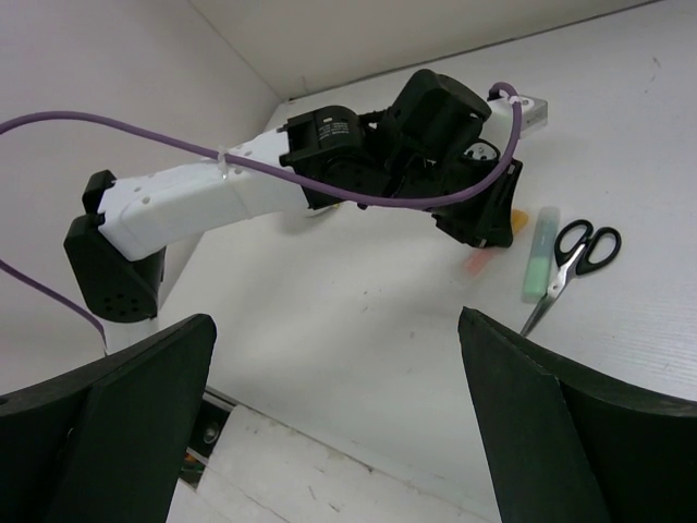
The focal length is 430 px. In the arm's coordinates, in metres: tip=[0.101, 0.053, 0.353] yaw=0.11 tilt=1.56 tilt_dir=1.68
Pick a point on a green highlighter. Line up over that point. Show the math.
Green highlighter: at (536, 282)
Going straight down, the gripper lands at: (563, 491)
Gap right in the image ≈ 0.035 m (as if seen from straight overhead; perspective puts the point's pixel left of the landing spot)
Gap up in the image ≈ 0.198 m
Image right, in the arm's axes = (cos(yaw), sin(yaw)) = (cos(0.11), sin(0.11)) = (0.994, 0.110)
Image up, in the arm's axes = (-sin(yaw), cos(yaw)) = (-0.110, 0.994)
Move = gap right × image right + gap up × image up = 0.035 × (0.994, 0.110) + 0.198 × (-0.110, 0.994) = (0.013, 0.201) m
Goal = tip + move = (0.101, 0.053) + (0.013, 0.201) = (0.114, 0.254) m
Length of the move = √(0.013² + 0.201²) = 0.201 m
Already lined up (within 0.02 m)? 0.201 ≥ 0.02, so no
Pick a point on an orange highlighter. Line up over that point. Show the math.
Orange highlighter: at (473, 266)
Going straight down, the gripper lands at: (563, 491)
Gap right in the image ≈ -0.029 m
Gap up in the image ≈ 0.257 m
Image right, in the arm's axes = (cos(yaw), sin(yaw)) = (cos(0.11), sin(0.11)) = (0.994, 0.110)
Image up, in the arm's axes = (-sin(yaw), cos(yaw)) = (-0.110, 0.994)
Move = gap right × image right + gap up × image up = -0.029 × (0.994, 0.110) + 0.257 × (-0.110, 0.994) = (-0.057, 0.252) m
Goal = tip + move = (0.101, 0.053) + (-0.057, 0.252) = (0.044, 0.305) m
Length of the move = √((-0.057)² + 0.252²) = 0.258 m
Already lined up (within 0.02 m)? 0.258 ≥ 0.02, so no
